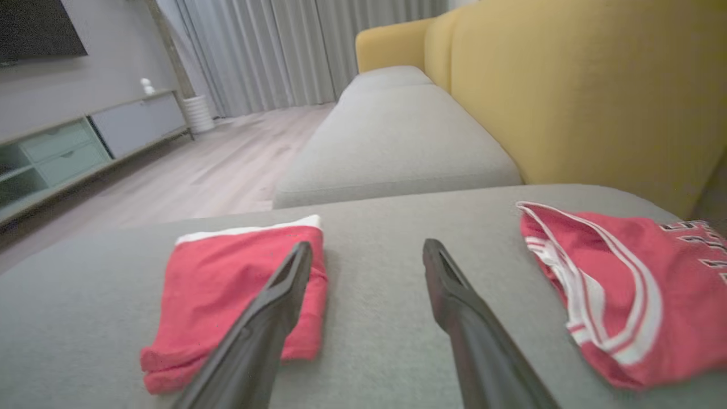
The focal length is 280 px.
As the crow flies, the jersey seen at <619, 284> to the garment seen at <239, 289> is 31.6 centimeters.
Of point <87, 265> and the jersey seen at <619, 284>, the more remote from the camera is point <87, 265>.
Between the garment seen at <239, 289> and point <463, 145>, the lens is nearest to the garment seen at <239, 289>.
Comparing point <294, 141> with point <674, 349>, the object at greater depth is point <294, 141>.
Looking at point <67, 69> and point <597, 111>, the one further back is point <67, 69>.
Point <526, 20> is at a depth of 56.4 centimeters.
